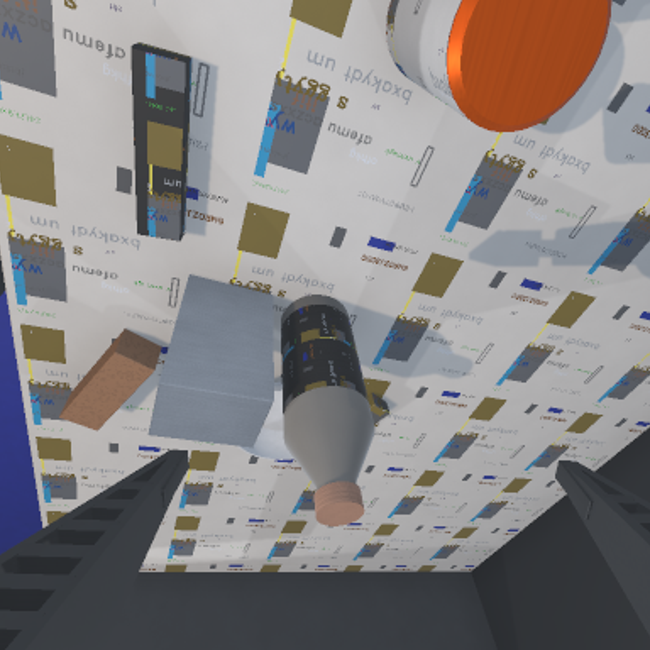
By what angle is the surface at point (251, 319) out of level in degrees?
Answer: 90 deg.
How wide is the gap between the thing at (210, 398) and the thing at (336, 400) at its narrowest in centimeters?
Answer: 1.4cm.
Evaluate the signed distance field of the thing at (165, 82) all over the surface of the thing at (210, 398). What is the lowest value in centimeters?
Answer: 4.0cm.
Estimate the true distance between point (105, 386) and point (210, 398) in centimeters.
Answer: 16.3cm.
